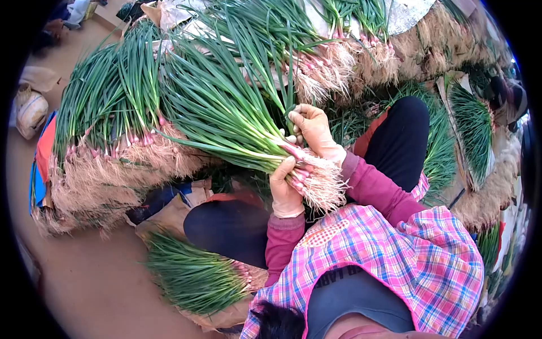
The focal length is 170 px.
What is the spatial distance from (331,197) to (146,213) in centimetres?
83.9

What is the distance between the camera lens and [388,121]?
15.93 inches

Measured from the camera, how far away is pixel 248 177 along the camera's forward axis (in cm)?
74.2

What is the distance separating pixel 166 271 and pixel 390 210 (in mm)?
882

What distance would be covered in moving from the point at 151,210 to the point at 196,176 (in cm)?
31.4

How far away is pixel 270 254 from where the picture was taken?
37.7 centimetres

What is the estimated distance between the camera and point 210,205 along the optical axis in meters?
0.446

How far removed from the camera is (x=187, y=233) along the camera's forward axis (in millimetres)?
369

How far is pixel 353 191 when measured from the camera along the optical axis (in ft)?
1.153

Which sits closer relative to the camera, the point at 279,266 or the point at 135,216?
the point at 279,266

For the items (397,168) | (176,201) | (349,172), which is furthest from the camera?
(176,201)

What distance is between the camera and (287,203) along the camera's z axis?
350 mm

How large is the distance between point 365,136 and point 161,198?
85.0 cm

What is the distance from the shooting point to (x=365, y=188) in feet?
1.083

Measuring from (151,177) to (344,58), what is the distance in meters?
0.704

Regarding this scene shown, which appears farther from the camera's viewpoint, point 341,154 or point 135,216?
point 135,216

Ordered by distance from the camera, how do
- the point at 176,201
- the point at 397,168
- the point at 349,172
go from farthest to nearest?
the point at 176,201
the point at 397,168
the point at 349,172

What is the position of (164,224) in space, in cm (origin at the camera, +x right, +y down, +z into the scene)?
(-49.4, 27.6, 65.7)

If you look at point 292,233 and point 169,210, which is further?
point 169,210

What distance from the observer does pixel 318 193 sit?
0.998 feet

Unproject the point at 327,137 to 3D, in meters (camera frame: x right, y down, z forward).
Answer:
(0.118, -0.057, 0.346)

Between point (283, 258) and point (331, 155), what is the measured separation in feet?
0.833

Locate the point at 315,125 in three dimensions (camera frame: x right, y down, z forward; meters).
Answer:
(0.089, -0.078, 0.336)
